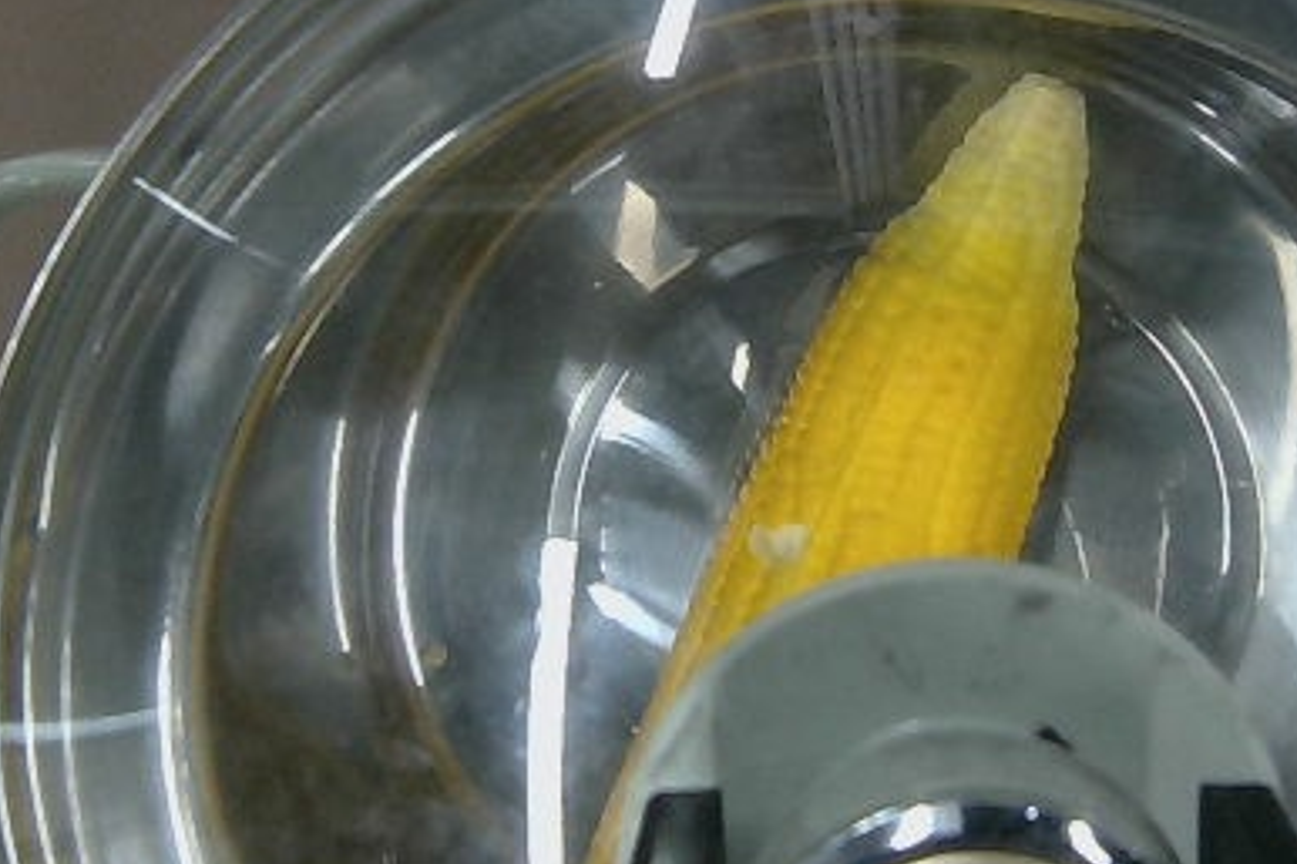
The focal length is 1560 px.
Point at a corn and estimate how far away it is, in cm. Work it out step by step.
Position in the image: (908, 445)
Opposite edges: (794, 381), (1036, 489)
Span in pixels = sqrt((1036 - 794)^2 + (489 - 381)^2) = 265 px
Real span ≈ 4.3 cm
Distance from the camera = focal length * real span / span in pixels = 1560 * 4.3 / 265 = 25.3 cm
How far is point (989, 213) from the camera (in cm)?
24.6
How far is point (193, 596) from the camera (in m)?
0.210
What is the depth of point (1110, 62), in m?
0.230
